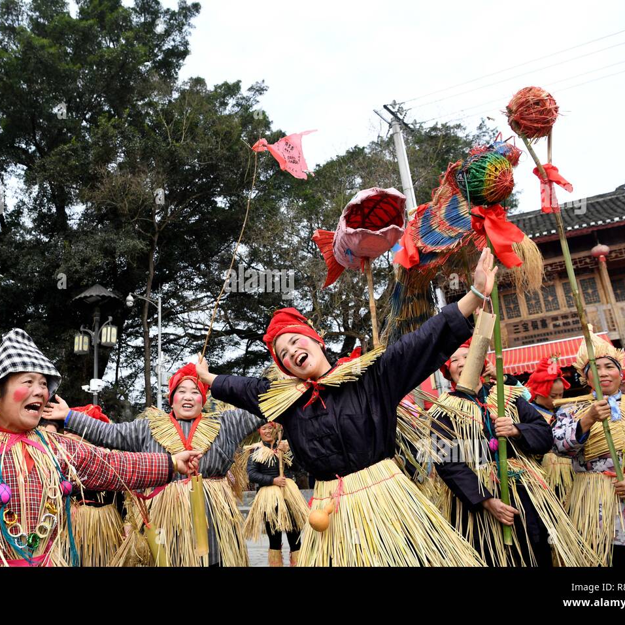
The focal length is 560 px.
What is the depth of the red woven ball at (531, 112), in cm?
254.7
